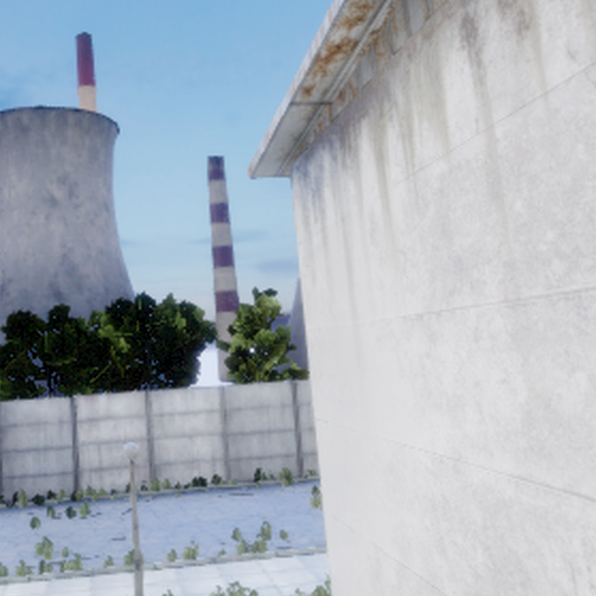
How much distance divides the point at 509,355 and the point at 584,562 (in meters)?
1.49

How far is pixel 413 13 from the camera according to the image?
6.81 metres

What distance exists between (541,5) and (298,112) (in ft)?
15.0

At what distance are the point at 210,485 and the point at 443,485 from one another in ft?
66.7

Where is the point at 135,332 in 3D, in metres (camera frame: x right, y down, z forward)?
(-7.73, 1.52, 31.30)

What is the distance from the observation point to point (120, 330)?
99.7 ft

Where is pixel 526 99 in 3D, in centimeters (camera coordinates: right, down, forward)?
(160, -148, 531)

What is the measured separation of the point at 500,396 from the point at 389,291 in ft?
7.14

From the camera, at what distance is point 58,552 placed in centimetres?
1809

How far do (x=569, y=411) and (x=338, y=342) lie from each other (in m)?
4.66

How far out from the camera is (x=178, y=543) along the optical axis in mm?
18939

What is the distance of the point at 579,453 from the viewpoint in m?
5.18

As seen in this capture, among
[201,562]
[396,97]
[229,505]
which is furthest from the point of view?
[229,505]

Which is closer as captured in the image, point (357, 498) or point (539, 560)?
point (539, 560)

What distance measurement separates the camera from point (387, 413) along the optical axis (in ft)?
27.1

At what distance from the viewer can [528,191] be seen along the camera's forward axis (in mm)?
5396

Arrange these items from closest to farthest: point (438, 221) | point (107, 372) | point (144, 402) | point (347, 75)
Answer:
point (438, 221) < point (347, 75) < point (144, 402) < point (107, 372)

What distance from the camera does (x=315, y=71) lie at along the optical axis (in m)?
8.21

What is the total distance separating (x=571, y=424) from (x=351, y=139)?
457 cm

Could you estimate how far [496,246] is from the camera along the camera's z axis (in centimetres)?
586

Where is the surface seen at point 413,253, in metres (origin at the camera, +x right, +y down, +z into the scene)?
(1.09, -0.49, 7.28)

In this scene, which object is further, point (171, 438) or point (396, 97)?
point (171, 438)

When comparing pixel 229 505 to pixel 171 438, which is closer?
pixel 229 505
